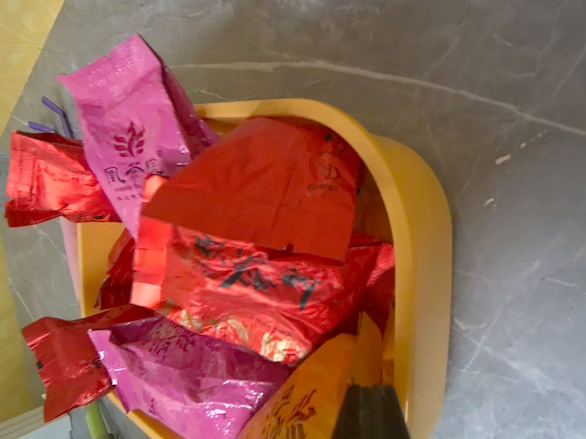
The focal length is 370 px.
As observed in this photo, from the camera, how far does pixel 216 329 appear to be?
0.149 metres

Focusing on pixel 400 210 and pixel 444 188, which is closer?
pixel 400 210

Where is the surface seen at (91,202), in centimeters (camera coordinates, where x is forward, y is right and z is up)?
(24.1, -11.2, 1.1)

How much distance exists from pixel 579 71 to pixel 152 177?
6.60 inches

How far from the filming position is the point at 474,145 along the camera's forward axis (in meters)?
0.149

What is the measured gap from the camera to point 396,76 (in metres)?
0.171

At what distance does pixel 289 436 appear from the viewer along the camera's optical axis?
95 millimetres

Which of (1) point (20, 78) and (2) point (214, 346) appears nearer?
(2) point (214, 346)

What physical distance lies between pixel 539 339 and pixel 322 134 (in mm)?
116

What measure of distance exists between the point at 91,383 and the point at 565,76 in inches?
10.87

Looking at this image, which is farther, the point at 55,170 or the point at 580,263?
the point at 55,170

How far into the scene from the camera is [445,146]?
15.8 cm

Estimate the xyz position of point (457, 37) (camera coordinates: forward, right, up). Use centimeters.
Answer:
(14.9, 7.2, 7.4)

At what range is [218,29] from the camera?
0.265 meters

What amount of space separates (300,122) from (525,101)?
3.54 inches

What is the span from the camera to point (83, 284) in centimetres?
28.2

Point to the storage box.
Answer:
(424, 215)

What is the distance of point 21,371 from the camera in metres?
0.686
